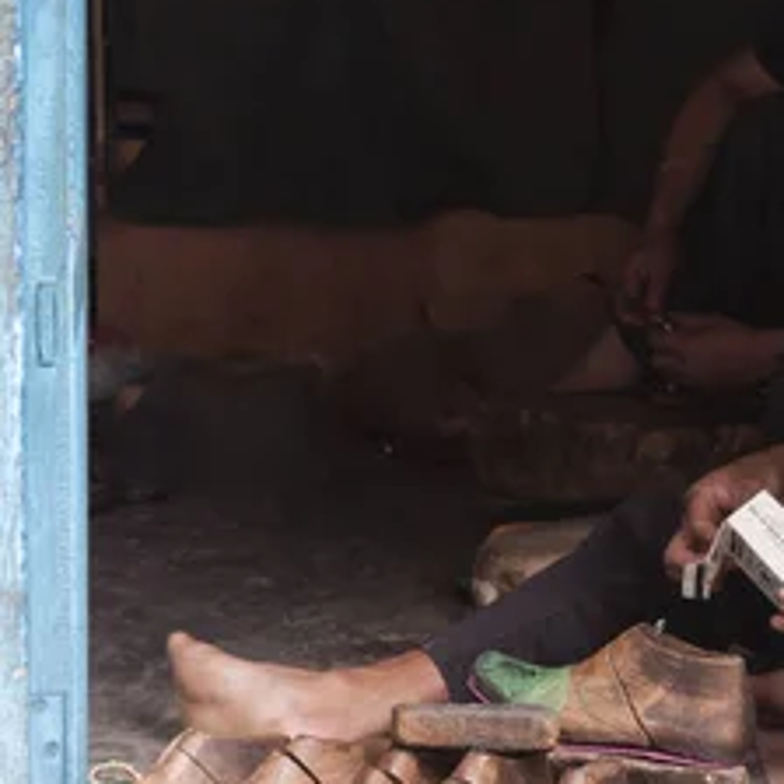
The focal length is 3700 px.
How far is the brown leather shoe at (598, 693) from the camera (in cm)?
468.0
